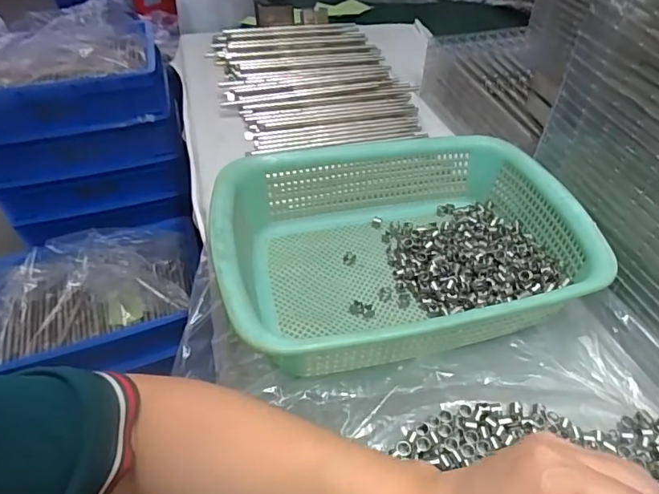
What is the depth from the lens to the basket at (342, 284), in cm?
41.4
